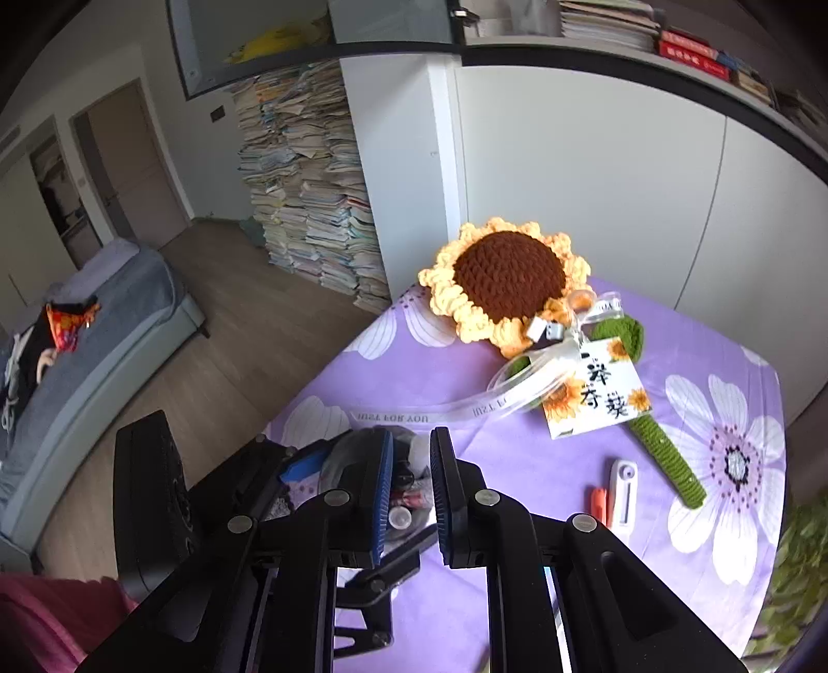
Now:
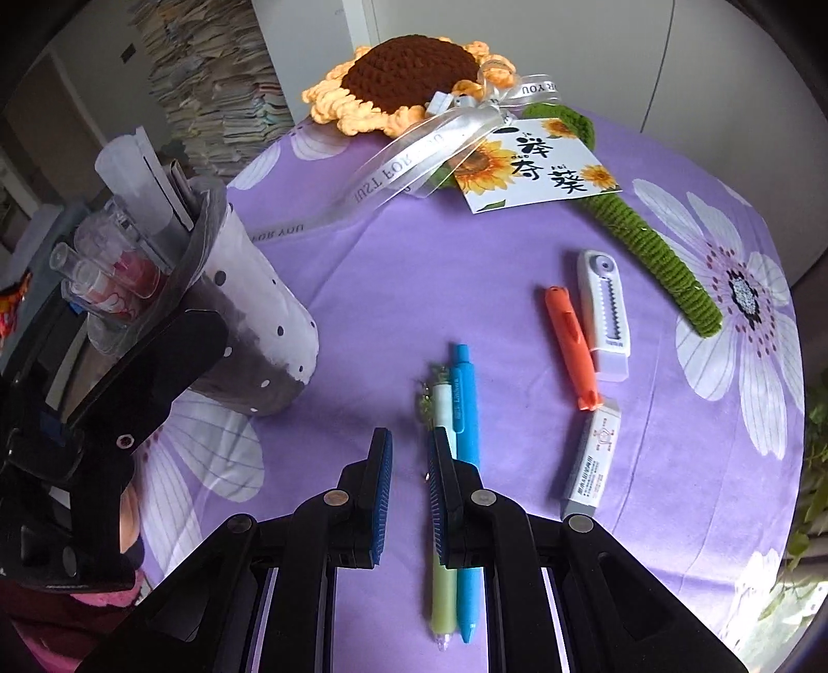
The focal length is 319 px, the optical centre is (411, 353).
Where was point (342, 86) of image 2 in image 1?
[455, 280]
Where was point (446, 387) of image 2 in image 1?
hidden
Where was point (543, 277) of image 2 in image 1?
[588, 479]
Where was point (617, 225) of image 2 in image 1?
[644, 437]
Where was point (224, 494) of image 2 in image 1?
hidden
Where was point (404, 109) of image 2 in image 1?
[507, 321]
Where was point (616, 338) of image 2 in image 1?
[625, 522]
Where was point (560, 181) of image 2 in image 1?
[611, 408]
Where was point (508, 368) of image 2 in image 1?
hidden
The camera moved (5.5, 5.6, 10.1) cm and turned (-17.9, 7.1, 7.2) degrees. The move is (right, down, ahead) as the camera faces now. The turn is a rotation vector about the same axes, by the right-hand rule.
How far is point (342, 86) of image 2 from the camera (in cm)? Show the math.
In image 1: (455, 280)
Lens distortion: too large to triangulate
Estimated depth ≈ 21.5 cm
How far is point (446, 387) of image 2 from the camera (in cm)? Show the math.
In image 1: hidden, so can't triangulate
Estimated depth ≈ 13.9 cm
